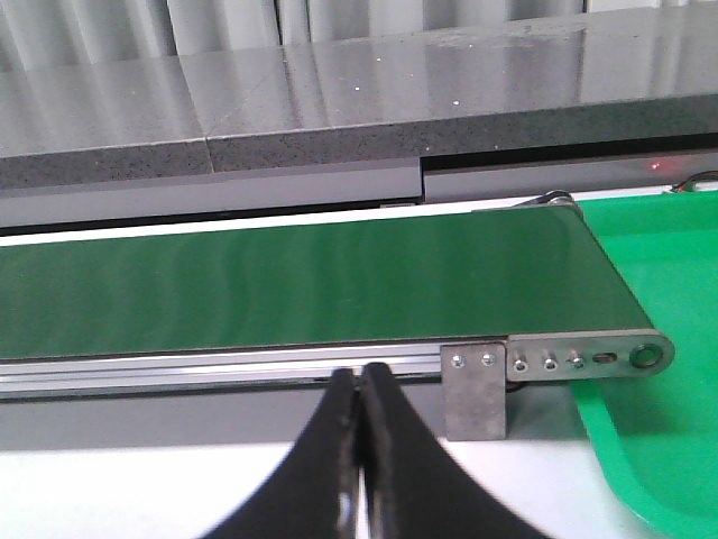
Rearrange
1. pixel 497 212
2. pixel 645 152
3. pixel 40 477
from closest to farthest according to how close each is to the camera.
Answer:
1. pixel 40 477
2. pixel 497 212
3. pixel 645 152

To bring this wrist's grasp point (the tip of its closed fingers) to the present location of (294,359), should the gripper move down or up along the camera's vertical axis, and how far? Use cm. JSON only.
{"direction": "down", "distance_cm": 2.5}

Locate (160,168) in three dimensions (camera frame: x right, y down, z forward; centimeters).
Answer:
(-20.8, -9.4, 59.5)

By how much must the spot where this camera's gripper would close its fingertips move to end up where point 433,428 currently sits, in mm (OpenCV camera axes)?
(44, 70, 214)

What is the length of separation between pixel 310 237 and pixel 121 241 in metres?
0.15

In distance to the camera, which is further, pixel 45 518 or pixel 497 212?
pixel 497 212

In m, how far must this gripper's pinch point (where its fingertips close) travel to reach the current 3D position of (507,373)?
0.19

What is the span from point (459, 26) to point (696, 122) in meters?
0.69

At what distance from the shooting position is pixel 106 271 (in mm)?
397

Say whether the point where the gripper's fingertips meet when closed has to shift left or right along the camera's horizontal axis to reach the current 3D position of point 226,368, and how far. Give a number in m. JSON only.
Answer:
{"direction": "left", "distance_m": 0.075}

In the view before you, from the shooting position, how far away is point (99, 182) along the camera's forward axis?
0.61 metres

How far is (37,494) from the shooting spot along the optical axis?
321 mm

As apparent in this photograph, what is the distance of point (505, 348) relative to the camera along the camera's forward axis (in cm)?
28.7

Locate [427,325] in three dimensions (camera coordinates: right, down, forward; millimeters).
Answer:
(40, 38, 302)

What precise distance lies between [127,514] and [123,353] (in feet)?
0.28

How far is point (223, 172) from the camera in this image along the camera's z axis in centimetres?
59.8

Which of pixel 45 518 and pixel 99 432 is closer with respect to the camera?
pixel 45 518

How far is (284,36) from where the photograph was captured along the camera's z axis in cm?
113.7

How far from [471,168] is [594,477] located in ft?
1.22

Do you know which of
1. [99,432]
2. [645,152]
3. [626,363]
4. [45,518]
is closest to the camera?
[626,363]

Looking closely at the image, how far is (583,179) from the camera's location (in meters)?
0.59

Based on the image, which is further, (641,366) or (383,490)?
(641,366)

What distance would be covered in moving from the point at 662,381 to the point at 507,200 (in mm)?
288

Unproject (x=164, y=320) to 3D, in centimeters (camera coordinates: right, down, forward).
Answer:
(-11.5, 3.9, 33.4)

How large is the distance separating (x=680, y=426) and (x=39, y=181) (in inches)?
24.87

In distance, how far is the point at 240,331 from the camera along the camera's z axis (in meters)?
0.32

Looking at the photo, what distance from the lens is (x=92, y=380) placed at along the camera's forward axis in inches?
12.47
